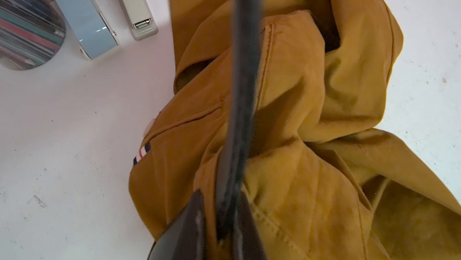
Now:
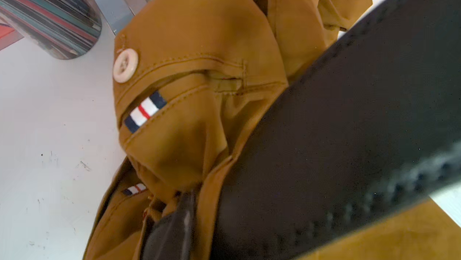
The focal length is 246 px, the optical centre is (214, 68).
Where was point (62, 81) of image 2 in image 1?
[14, 96]
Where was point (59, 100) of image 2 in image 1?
[10, 120]
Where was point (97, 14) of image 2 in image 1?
[60, 17]
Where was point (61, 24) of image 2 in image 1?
[13, 31]
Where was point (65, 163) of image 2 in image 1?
[14, 197]
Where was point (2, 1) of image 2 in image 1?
out of view
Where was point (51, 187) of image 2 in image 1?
out of view
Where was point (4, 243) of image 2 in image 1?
out of view
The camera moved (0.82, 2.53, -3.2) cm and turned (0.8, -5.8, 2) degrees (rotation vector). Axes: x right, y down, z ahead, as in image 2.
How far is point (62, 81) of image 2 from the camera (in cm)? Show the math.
In image 1: (14, 96)
Lens distortion: small
With the camera's turn undone = (14, 96) rotated by (-0.8, 5.8, -2) degrees = (53, 103)
Shift in y = 103 - 81 = 22 px
Pixels from centre = 103 - 68 = 35 px
Depth = (focal length * move down - pixels from centre * move ahead) / shift = (246 * 2.53 - 35 * (-3.2)) / 22 = (622.38 - (-112)) / 22 = 734.38 / 22 = 33.4 cm
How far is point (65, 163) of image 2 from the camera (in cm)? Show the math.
In image 1: (14, 197)
Lens distortion: small, but non-square pixels can throw off triangulation
Depth by eye ≈ 30.0 cm
